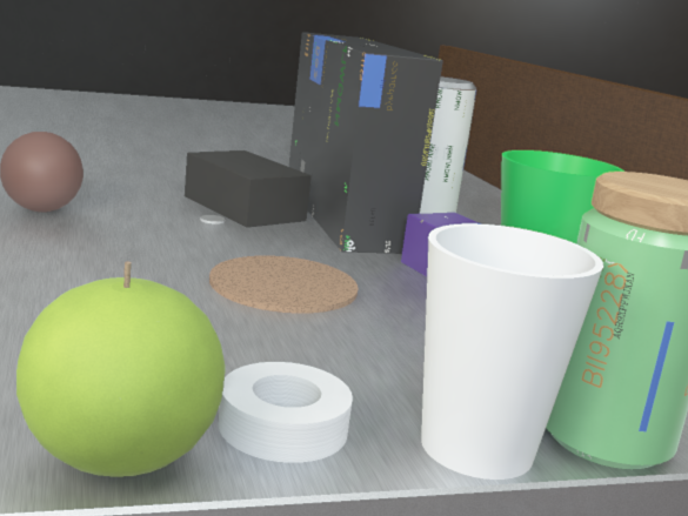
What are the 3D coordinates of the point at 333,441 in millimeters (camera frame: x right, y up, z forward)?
(-5, -81, 369)

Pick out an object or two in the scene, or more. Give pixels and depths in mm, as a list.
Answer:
- box (247, 187): 687 mm
- jar (642, 316): 365 mm
- ball (41, 172): 633 mm
- coaster (284, 285): 561 mm

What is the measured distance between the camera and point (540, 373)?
13.77 inches

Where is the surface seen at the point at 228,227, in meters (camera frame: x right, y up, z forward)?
(-0.096, 0.025, 0.690)

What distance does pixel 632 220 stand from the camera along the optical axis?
1.183 ft

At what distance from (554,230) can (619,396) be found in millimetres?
262

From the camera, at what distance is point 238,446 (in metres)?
0.365

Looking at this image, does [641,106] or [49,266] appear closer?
[49,266]

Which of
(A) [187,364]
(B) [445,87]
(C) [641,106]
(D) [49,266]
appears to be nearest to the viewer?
(A) [187,364]

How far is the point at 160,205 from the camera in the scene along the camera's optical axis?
2.400 ft

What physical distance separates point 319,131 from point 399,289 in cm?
20.6

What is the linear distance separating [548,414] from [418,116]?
1.067ft

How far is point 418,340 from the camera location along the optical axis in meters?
0.509

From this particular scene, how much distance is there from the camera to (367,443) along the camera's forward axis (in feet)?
1.261

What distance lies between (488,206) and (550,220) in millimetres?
255

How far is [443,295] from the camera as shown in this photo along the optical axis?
35.1cm

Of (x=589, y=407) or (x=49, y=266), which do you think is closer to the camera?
(x=589, y=407)

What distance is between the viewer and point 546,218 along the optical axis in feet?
2.038
